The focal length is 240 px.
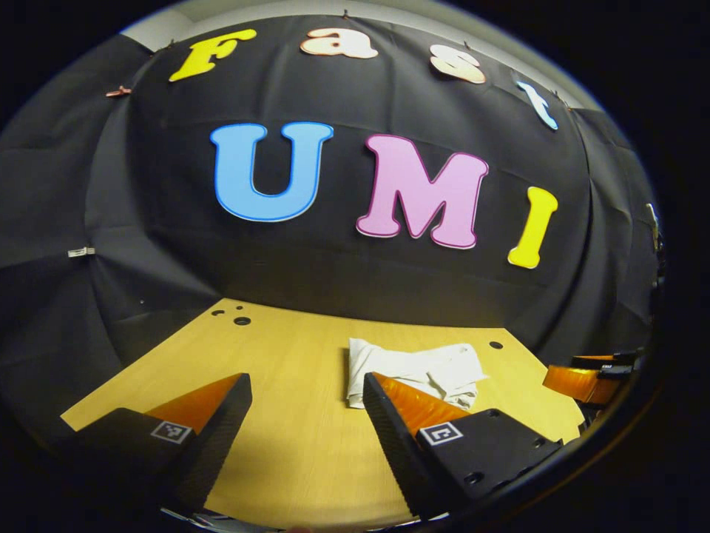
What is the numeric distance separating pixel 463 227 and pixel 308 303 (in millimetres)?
542

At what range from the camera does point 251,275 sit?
695 mm

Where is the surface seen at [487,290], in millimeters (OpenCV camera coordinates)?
(453, 86, 707)

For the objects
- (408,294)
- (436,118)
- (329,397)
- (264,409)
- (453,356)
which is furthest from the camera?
(408,294)

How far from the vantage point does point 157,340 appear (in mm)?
621

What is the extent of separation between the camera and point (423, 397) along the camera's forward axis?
111mm

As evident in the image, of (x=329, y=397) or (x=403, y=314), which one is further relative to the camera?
(x=403, y=314)

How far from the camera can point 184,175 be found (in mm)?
513

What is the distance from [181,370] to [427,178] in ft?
2.568

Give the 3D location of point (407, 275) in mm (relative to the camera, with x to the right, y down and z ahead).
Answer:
(153, 27, 677)

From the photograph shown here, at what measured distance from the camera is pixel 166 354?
391 mm

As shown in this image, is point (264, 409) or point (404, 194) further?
point (404, 194)

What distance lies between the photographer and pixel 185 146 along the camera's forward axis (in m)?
0.477

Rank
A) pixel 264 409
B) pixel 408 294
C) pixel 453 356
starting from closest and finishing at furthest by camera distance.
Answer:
pixel 264 409 < pixel 453 356 < pixel 408 294

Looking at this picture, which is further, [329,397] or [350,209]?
[350,209]

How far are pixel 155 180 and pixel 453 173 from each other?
88.7 cm

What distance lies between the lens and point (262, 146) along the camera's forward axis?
1.668ft

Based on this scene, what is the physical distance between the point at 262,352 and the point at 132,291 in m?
0.573

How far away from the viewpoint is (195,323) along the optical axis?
56.7cm

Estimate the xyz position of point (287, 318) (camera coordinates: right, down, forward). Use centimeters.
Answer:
(-21.4, 19.2, 72.2)

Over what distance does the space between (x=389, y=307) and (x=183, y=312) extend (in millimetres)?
755

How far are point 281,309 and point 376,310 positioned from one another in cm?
32.6

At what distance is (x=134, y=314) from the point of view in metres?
0.559
